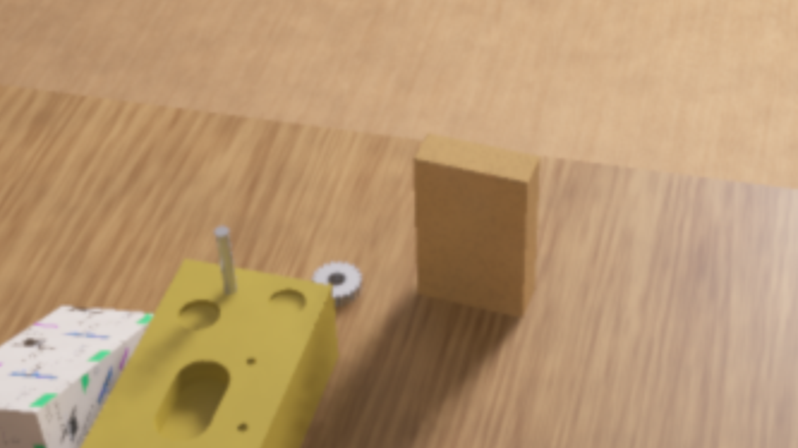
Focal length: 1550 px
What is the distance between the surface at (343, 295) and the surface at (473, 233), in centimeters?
9.7

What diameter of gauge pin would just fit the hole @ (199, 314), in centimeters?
2.4

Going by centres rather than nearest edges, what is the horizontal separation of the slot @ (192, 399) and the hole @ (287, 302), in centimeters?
8.6

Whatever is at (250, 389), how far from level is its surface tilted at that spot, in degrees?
0

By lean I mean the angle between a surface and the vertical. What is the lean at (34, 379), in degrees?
58

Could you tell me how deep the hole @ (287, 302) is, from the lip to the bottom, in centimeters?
0.3

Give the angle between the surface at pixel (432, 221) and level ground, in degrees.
90

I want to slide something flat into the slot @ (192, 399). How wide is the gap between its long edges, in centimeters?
3.1

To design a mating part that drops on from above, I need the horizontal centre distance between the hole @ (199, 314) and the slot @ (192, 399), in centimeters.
6.4

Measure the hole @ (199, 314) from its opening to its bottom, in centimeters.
0.5

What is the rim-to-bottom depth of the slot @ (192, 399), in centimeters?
1.6

